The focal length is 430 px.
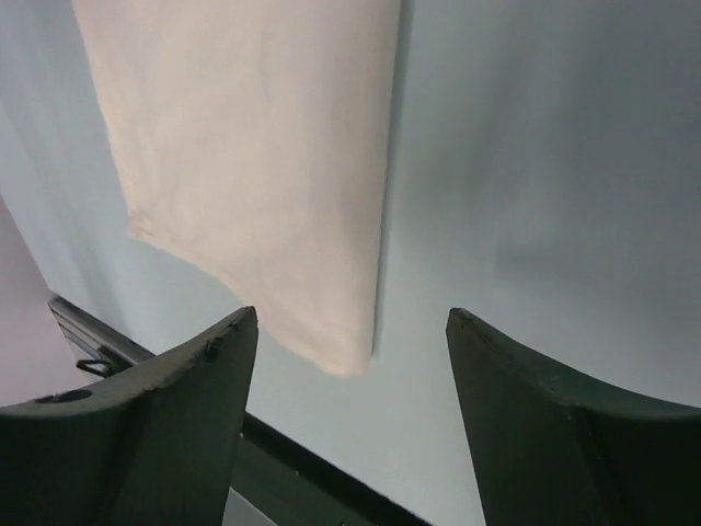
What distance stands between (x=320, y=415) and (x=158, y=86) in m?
0.233

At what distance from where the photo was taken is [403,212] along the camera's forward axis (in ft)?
0.565

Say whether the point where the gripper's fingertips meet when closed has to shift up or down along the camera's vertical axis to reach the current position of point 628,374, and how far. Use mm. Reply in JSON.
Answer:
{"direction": "down", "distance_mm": 19}

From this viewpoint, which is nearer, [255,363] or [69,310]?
[255,363]

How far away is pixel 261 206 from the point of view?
23.2 cm

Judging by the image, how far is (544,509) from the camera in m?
0.077

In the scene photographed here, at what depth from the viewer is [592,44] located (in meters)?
0.111

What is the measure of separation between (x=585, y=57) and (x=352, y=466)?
28.0 cm

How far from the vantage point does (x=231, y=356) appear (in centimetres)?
11.8

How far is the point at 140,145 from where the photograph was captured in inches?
11.45

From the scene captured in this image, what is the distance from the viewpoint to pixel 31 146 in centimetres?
45.0

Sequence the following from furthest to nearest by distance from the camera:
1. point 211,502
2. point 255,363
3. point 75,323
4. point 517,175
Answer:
point 75,323 > point 255,363 > point 517,175 > point 211,502

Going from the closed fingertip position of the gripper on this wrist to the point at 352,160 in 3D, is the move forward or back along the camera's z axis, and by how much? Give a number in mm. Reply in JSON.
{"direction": "forward", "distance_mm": 28}

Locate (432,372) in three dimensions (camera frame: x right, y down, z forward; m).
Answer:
(0.036, 0.050, 0.204)

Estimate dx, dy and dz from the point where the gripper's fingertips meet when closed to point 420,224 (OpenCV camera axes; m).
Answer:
(0.027, -0.033, 0.020)

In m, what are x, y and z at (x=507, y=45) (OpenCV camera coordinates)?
(0.044, -0.064, 0.123)

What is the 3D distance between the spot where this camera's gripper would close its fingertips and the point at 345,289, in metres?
0.067

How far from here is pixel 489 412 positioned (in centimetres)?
10.5

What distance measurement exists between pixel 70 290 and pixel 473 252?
644 mm

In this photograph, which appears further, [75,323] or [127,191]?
[75,323]

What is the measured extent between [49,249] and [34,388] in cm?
32.7

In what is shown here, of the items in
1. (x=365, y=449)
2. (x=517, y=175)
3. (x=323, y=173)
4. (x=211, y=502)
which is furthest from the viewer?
(x=365, y=449)

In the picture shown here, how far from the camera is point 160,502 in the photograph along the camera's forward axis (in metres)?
0.078

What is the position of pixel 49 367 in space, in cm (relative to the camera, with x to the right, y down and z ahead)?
(-55.4, 18.4, 76.7)

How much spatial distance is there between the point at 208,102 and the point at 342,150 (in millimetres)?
91

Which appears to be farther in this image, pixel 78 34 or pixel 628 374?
pixel 78 34

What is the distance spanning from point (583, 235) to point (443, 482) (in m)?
0.170
